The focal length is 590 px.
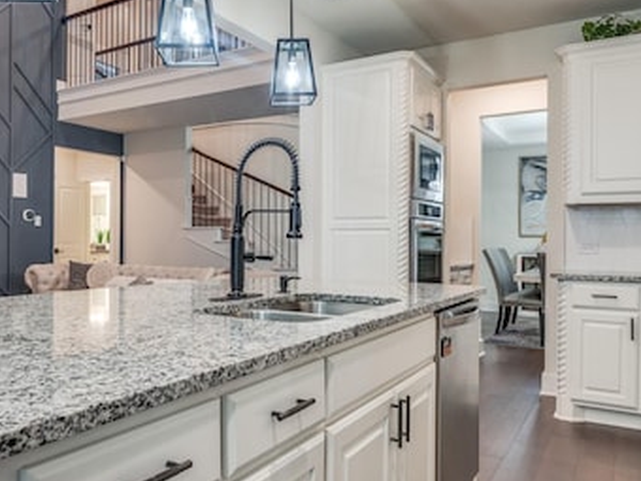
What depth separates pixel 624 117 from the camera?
3.90m

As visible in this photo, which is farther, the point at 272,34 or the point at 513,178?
the point at 513,178

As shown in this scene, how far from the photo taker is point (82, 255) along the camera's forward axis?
29.2 ft

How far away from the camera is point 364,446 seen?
5.16 feet

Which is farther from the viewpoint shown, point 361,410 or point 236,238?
point 236,238

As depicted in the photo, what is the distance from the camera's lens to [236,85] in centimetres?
562

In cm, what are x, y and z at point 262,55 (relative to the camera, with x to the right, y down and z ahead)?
(-54, -169, 535)

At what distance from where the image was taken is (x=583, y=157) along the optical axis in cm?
400

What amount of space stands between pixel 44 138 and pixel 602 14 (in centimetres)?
568

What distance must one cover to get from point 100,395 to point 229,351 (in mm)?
345

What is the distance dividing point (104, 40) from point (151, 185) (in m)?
2.04

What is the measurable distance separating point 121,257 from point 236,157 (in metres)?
2.24

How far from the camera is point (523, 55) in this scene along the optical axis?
4653 mm

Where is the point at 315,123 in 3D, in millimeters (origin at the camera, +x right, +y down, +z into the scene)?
(-53, -883, 4470)

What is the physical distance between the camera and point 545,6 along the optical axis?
13.7 ft

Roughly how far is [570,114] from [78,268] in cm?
458

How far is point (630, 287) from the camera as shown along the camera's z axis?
365 centimetres

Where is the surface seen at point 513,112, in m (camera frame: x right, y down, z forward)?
(1.87, -1.27, 6.07)

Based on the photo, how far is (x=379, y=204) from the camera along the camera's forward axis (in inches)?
165

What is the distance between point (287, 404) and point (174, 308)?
646mm

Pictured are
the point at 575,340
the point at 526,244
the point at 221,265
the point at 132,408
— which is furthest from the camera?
the point at 526,244

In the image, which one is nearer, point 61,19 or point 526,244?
point 61,19

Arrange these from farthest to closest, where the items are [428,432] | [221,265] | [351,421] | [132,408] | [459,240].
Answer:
[221,265] > [459,240] > [428,432] > [351,421] > [132,408]
